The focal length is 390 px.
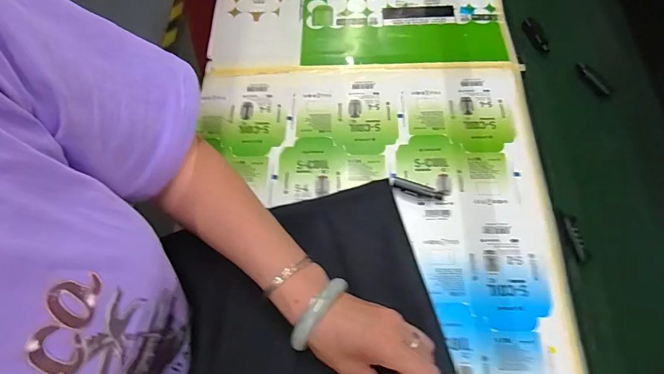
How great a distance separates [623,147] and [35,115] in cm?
54.8

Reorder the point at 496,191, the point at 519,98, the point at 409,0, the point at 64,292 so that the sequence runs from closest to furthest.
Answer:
the point at 64,292 → the point at 496,191 → the point at 519,98 → the point at 409,0

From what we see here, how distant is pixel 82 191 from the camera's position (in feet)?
0.760

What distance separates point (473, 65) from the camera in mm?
502

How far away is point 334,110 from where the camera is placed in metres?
0.488

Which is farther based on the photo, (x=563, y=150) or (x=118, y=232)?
(x=563, y=150)

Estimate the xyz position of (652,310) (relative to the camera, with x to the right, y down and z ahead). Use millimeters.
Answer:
(314, 121, 385)

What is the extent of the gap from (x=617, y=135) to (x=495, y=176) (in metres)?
0.157

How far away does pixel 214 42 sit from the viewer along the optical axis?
54.5 centimetres

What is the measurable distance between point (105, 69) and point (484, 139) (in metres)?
0.383

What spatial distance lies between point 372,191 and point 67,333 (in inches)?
11.42

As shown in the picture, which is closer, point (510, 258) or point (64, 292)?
point (64, 292)

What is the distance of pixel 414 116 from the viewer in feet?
1.565

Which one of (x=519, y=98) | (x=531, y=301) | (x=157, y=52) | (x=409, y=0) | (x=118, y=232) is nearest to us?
(x=118, y=232)

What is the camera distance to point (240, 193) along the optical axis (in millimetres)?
365

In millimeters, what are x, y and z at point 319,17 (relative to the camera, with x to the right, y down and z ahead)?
(-17, -239, 554)

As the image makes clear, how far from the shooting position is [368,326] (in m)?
0.315

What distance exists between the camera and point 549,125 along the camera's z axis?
1.541 ft

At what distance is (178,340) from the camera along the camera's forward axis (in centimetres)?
32.5

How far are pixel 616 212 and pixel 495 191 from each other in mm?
129

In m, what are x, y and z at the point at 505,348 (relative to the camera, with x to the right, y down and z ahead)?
(0.160, 0.149, 0.363)

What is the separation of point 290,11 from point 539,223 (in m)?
0.426

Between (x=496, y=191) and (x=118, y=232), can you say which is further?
(x=496, y=191)
